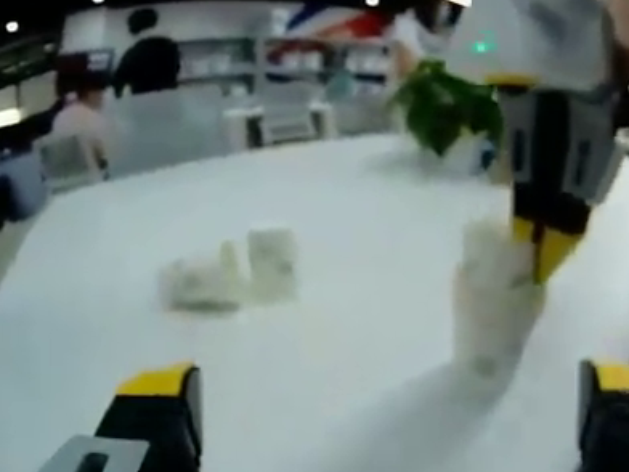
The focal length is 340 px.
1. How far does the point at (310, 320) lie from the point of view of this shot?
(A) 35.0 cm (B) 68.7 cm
A
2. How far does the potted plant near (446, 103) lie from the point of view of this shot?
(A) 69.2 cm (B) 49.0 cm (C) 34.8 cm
A
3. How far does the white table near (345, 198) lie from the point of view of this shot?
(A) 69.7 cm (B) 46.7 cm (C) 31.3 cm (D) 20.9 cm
A
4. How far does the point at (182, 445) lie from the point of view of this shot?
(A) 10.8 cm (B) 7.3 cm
B
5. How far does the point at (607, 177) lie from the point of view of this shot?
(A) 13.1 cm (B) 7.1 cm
A
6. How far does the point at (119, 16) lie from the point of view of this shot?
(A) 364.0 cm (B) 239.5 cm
A
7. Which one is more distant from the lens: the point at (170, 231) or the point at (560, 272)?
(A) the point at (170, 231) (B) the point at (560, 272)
A
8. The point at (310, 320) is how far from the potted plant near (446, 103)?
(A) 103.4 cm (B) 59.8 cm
B
